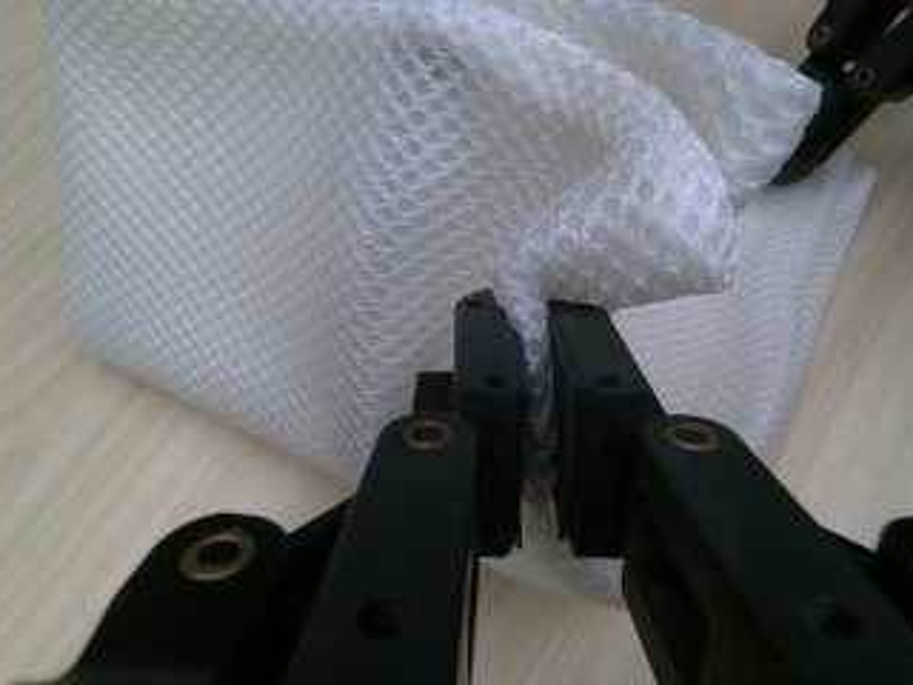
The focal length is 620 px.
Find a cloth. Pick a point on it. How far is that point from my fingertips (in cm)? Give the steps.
Where the fingertips would meet: at (537, 353), depth ~ 11.2 cm
Cloth: at (340, 161), depth ~ 13.3 cm
Forward = object depth - fingertip depth = 13.3 - 11.2 = 2.1 cm
Right of the fingertips ~ -4.0 cm
Down from the fingertips ~ -4.1 cm
Straight-line distance = sqrt(forward**2 + right**2 + down**2) = sqrt(2.1**2 + (-4.0)**2 + (-4.1)**2) = 6.1 cm
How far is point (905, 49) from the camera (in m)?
0.164
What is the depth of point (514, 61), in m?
0.101
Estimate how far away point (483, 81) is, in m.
0.103
